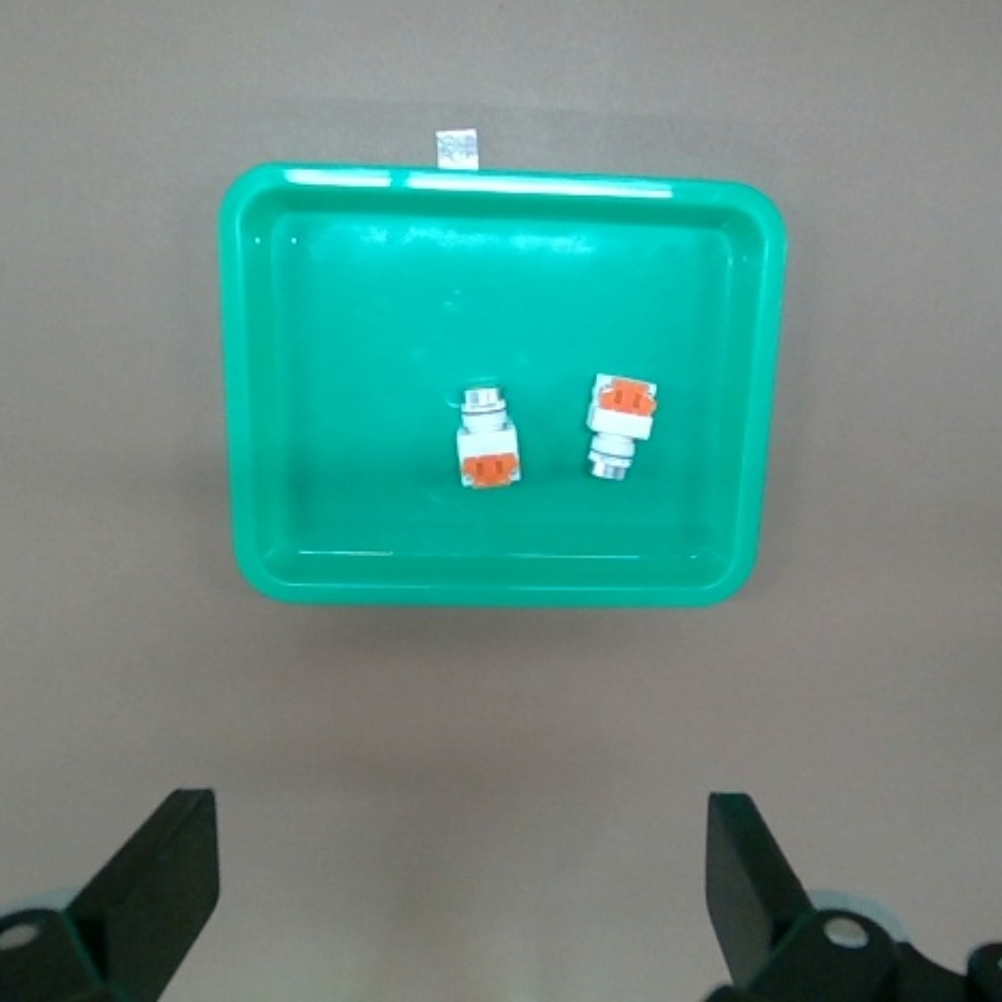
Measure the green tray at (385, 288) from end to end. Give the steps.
True size ≈ 33.2 cm
Edges: (227, 382), (772, 392)
Apparent size = √((772 − 227)² + (392 − 382)²) = 545 px
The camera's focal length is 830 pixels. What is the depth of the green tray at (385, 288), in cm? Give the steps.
Depth = focal length × true size ÷ apparent size = 830 × 33.2 ÷ 545 = 50.6 cm
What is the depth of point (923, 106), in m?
0.507
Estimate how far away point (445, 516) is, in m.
0.554
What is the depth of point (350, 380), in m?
0.528
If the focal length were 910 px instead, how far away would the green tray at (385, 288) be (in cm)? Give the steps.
Depth = focal length × true size ÷ apparent size = 910 × 33.2 ÷ 545 = 55.4 cm
